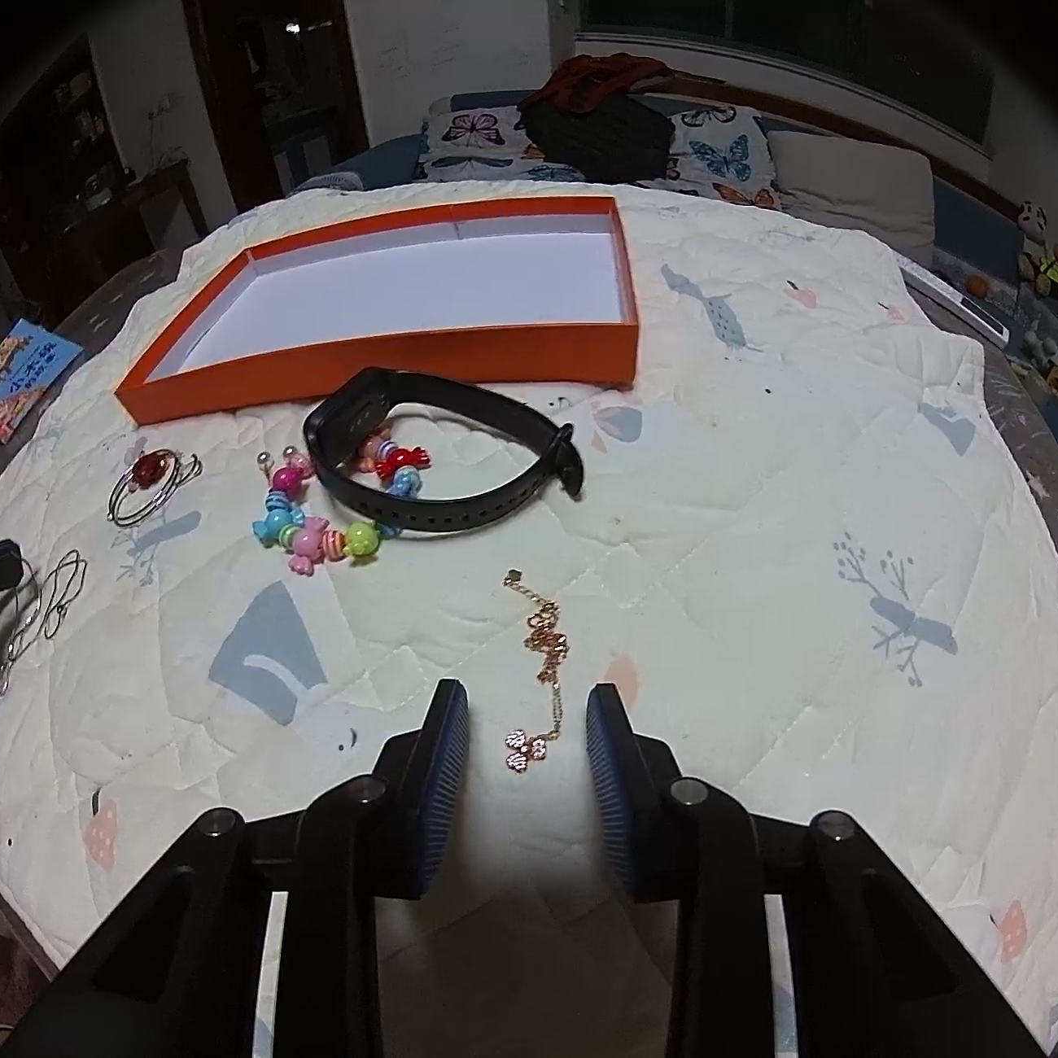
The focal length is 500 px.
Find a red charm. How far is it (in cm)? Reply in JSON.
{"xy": [405, 456], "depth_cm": 18.1}
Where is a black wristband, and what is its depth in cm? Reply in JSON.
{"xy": [360, 405], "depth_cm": 17.2}
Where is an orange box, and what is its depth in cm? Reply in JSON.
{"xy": [500, 288], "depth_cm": 25.8}
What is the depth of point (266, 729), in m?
0.134
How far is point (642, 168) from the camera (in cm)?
112.3
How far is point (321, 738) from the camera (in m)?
0.132
